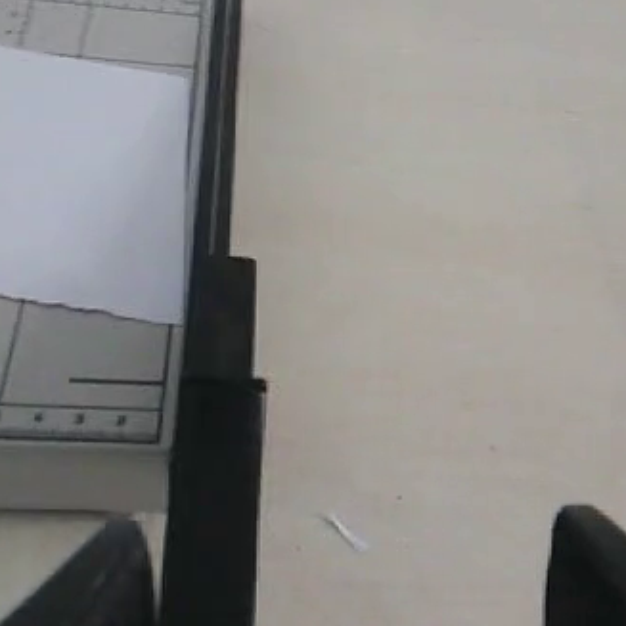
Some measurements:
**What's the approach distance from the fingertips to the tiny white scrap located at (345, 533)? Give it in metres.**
0.135 meters

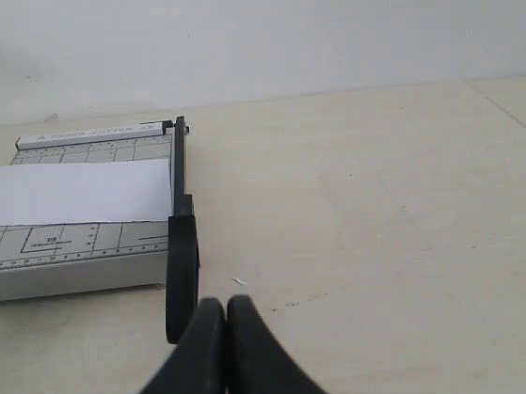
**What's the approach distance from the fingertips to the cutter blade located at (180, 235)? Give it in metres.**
0.200 meters

